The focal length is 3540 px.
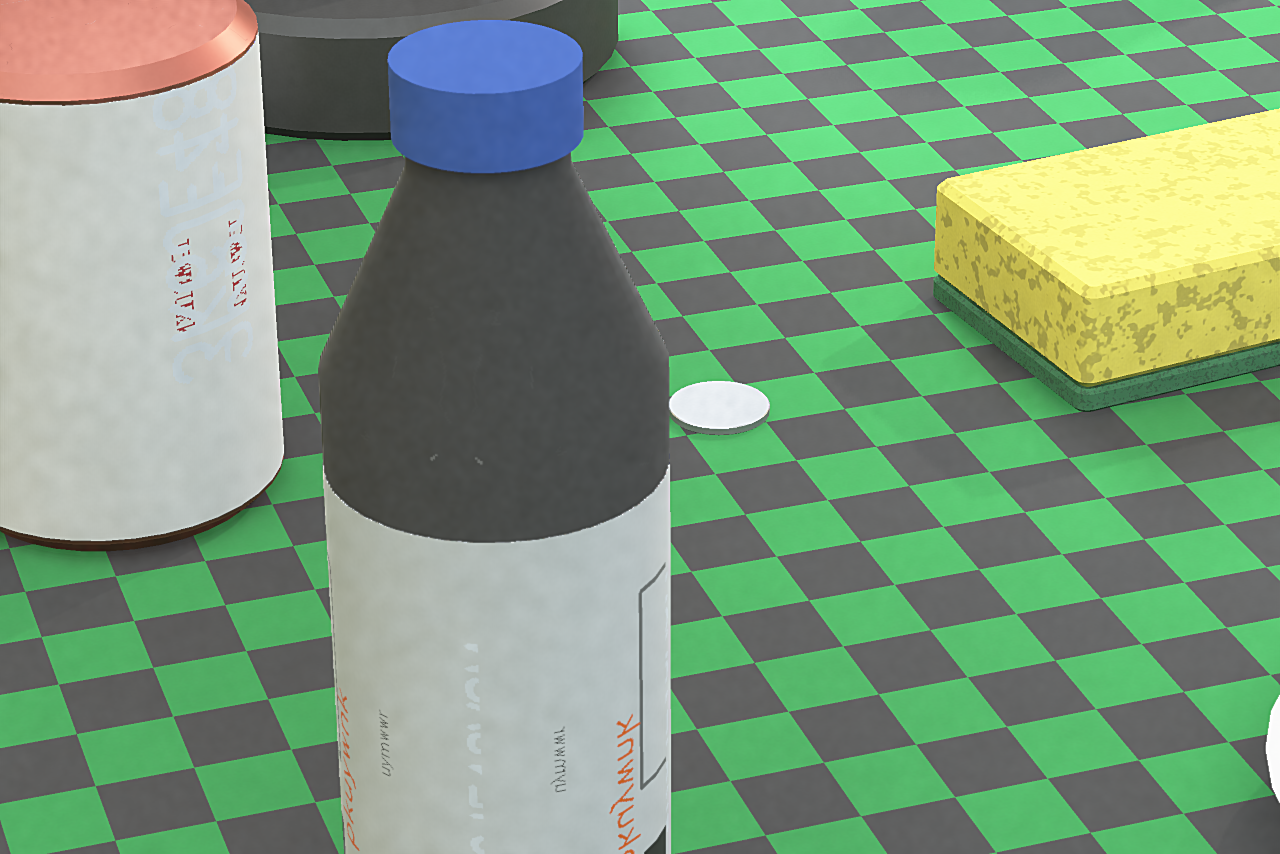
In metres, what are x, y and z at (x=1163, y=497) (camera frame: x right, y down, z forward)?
(0.115, 0.015, 0.775)

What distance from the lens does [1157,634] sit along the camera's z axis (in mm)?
725

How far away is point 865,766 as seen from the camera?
68.3 cm

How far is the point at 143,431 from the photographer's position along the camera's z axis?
741 mm

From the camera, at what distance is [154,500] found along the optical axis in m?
0.75

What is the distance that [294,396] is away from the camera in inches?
32.29

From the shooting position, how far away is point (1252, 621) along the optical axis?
2.393 ft

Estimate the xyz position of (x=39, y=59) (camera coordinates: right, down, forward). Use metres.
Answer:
(-0.121, -0.074, 0.713)

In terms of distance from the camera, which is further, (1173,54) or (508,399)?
(1173,54)

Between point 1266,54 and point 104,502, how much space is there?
15.91 inches

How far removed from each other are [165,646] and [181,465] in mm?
45

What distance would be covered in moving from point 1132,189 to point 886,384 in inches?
3.10

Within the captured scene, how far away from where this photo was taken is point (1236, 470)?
2.579 feet

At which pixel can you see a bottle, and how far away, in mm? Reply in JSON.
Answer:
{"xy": [497, 481], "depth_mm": 547}

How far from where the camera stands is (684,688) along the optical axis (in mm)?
708

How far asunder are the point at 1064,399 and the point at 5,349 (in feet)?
0.80

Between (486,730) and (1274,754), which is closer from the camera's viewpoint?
(486,730)

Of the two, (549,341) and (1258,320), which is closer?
(549,341)
